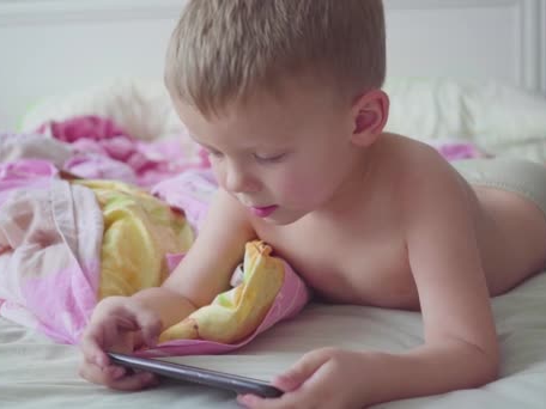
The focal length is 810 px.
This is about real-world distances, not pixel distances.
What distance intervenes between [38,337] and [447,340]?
0.48 m

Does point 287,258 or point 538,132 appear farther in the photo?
point 538,132

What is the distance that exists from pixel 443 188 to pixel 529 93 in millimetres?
1411

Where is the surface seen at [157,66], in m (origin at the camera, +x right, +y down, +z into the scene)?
(-0.38, -0.45, 2.66)

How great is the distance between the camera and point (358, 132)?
86 cm

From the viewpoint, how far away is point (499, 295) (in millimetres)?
1077

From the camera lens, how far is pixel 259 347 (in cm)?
92

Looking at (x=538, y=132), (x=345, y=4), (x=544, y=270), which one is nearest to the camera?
(x=345, y=4)

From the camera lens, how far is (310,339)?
92 cm

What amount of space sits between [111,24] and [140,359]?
2054mm

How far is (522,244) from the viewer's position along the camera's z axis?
114 centimetres

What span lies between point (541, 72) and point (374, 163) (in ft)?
5.66

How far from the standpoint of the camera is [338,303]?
1.06 m

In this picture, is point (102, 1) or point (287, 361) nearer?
point (287, 361)

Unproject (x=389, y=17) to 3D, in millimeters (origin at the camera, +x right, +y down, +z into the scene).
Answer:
(363, -583, 2505)

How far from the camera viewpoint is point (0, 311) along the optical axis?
103 centimetres

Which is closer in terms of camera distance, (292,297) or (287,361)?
(287,361)

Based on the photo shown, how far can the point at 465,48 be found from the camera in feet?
8.18

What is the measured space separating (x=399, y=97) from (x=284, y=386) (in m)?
1.62

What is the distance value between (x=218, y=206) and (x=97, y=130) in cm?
115

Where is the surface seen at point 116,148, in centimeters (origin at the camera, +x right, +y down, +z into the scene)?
(-37, -13, 193)

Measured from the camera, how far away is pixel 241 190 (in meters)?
0.80

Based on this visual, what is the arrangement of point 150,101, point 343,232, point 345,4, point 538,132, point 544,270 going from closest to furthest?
point 345,4 < point 343,232 < point 544,270 < point 538,132 < point 150,101
